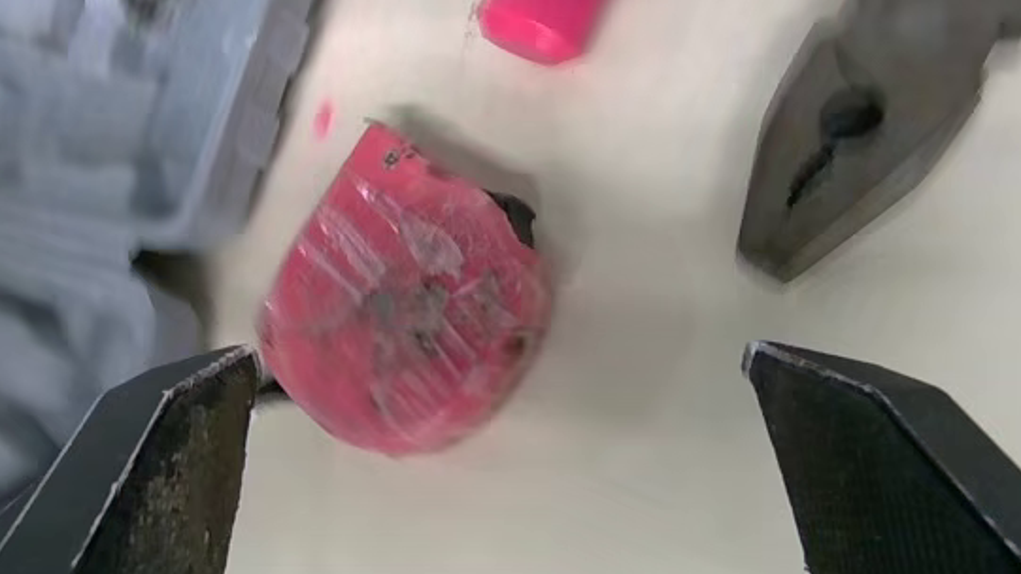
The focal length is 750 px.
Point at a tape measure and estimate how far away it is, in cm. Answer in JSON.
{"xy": [402, 316], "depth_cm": 14.7}
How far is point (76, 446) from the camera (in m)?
0.066
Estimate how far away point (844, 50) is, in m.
0.122
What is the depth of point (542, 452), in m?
0.142
